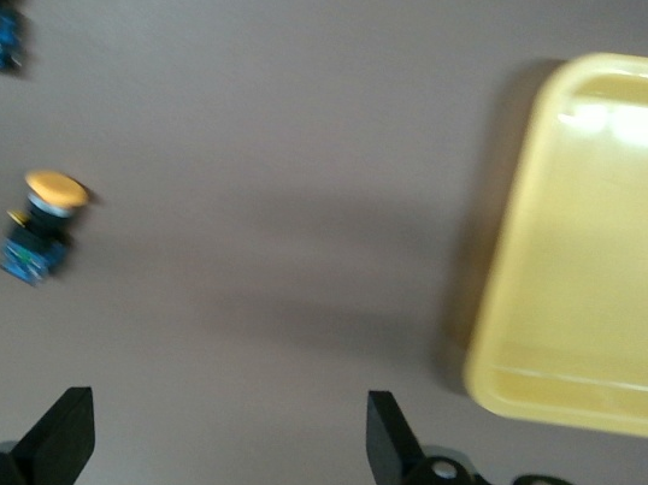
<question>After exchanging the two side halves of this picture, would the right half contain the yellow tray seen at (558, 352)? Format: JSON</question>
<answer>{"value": "no"}</answer>
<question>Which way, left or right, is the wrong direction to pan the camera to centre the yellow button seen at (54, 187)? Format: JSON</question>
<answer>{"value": "right"}</answer>
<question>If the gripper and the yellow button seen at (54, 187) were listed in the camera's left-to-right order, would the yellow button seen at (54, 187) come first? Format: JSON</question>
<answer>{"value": "yes"}</answer>
